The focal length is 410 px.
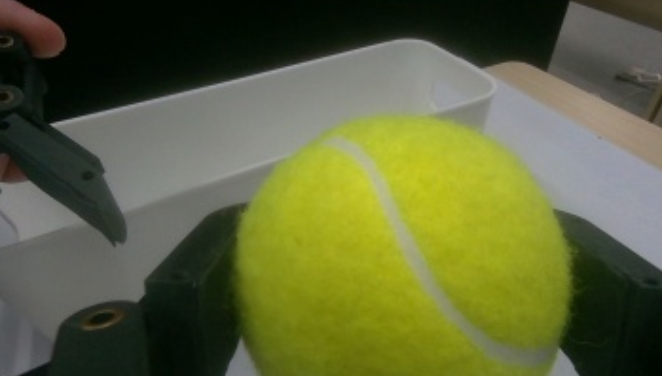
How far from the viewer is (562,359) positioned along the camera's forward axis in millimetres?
206

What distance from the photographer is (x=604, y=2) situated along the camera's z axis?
1.50m

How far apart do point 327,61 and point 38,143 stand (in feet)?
0.64

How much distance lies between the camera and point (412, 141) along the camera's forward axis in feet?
0.20

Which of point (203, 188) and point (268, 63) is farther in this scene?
point (268, 63)

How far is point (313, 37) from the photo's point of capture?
1.13 meters

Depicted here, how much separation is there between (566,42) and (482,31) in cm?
117.6

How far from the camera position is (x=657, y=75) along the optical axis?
183.0 centimetres

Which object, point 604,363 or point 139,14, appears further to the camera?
point 139,14

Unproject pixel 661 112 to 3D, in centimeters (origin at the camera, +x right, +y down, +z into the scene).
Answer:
(120.8, -27.5, 144.4)

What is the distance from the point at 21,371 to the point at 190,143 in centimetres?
15.5

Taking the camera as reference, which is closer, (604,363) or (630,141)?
(604,363)

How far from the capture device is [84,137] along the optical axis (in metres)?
0.24

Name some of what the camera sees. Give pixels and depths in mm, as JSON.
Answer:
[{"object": "bin", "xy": [186, 164], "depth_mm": 272}, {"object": "ball", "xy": [404, 276], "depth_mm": 50}]

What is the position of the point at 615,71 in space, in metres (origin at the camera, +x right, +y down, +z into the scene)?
(1.362, -0.558, 1.906)

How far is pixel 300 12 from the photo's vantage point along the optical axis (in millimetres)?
1071

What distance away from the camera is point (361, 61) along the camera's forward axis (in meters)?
0.29
